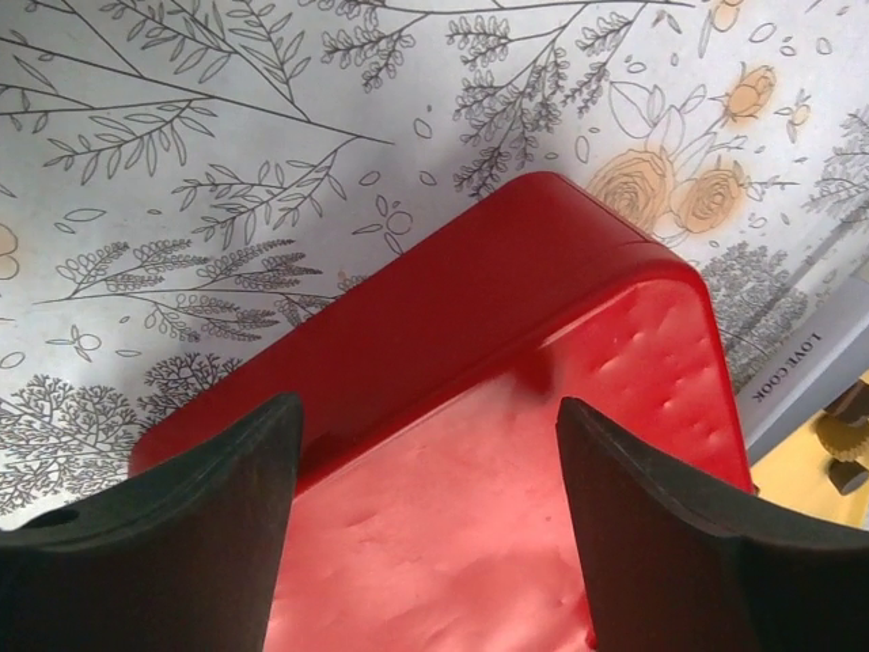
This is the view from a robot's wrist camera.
### Which direction must the yellow tray located at x=792, y=481 be moved, horizontally, to be centred in the photograph?
Left.

### Which side of the image would the yellow tray located at x=792, y=481 move toward on its way to the red box located at x=537, y=309, the left or the right?
Left.

### On the screen, to get to the red box located at x=537, y=309, which vertical direction does the yellow tray located at x=792, y=481 need to take?
Up.

### Compared with the yellow tray located at x=792, y=481, is the red box located at x=537, y=309 closer to the camera or farther from it?
Closer.

